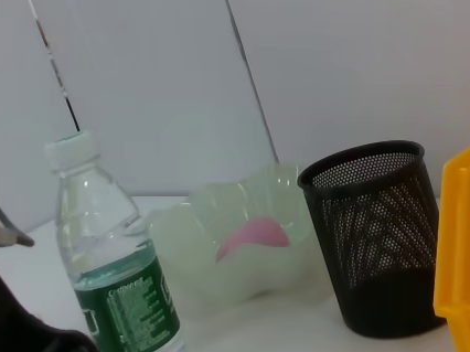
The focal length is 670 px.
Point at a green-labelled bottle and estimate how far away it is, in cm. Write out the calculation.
Pixel: (113, 278)
Edges: (70, 279), (153, 247)
Size in pixels = sqrt((153 - 70)**2 + (279 - 247)**2) = 89 px
Actual size ~ 5.7 cm
Depth = focal length * actual size / size in pixels = 670 * 5.7 / 89 = 42.9 cm
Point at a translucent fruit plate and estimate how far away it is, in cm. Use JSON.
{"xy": [185, 245], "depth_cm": 62.9}
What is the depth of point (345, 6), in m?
0.62
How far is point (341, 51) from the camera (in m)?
0.64
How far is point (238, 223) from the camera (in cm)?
65.8
